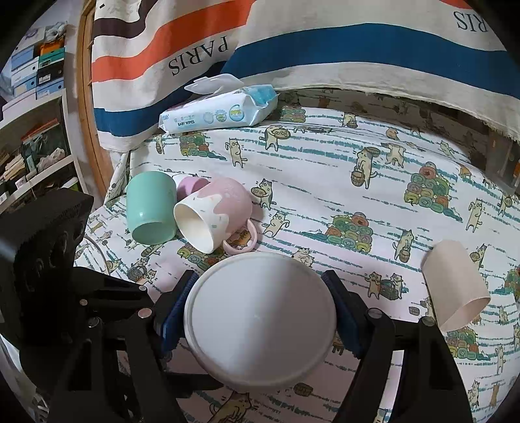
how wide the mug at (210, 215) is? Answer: The real width of the mug at (210, 215) is roughly 116 mm.
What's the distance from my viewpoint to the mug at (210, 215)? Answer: The depth of the mug at (210, 215) is 241 mm.
